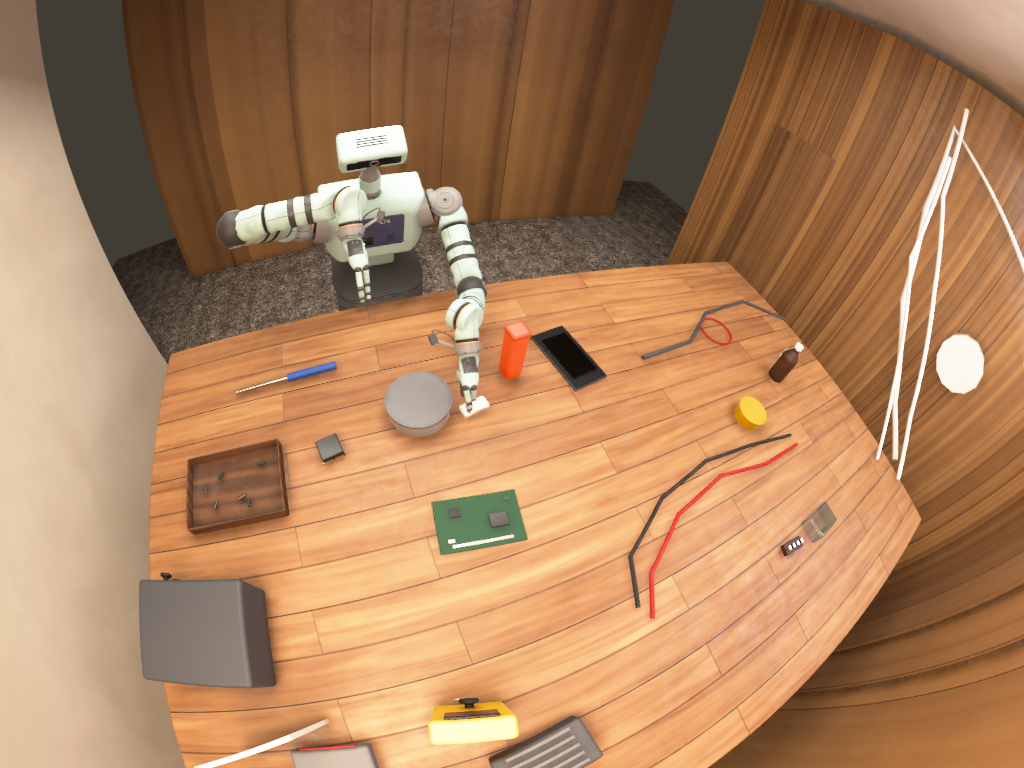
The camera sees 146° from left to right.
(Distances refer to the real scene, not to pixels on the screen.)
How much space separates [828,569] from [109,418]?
2710mm

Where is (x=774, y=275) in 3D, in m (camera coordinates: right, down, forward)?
(1.531, -0.633, 1.943)

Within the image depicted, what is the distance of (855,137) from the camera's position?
1.176m

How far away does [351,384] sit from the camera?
3.484 ft

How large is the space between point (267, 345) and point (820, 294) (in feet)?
8.278

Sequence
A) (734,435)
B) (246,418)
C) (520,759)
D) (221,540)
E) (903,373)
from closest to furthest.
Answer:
(520,759) < (221,540) < (246,418) < (734,435) < (903,373)

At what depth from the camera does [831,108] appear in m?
1.222

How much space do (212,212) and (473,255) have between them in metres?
2.283

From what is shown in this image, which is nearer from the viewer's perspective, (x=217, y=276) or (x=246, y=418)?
(x=246, y=418)

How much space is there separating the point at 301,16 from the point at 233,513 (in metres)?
2.527

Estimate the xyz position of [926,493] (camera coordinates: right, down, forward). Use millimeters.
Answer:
(2076, 549, 1188)

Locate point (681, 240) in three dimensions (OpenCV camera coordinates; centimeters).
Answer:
(121.3, -102.7, 258.0)

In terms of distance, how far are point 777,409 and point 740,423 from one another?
230mm

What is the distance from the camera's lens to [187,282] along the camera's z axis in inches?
90.33

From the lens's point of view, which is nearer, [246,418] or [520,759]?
[520,759]

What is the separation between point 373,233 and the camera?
113.2cm

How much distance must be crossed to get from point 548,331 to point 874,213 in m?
1.743

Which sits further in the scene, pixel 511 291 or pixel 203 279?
pixel 203 279

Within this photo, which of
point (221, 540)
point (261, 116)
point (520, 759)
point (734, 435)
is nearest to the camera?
point (520, 759)

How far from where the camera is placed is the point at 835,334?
5.405 ft

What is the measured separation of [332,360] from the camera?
1.104 m

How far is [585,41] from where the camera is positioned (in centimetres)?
208.3

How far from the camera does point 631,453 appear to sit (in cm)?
104.5
